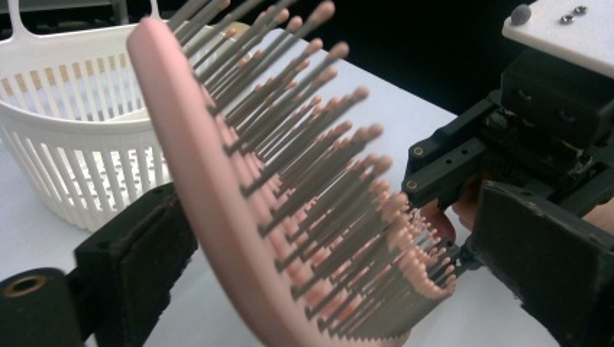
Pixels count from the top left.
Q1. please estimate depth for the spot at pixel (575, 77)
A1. 12.5 centimeters

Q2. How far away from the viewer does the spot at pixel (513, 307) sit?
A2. 25.4 centimeters

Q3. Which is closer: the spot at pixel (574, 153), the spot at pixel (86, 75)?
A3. the spot at pixel (574, 153)

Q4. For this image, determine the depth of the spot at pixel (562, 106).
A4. 12.9 centimeters

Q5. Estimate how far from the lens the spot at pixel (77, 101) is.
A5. 23.0 centimeters

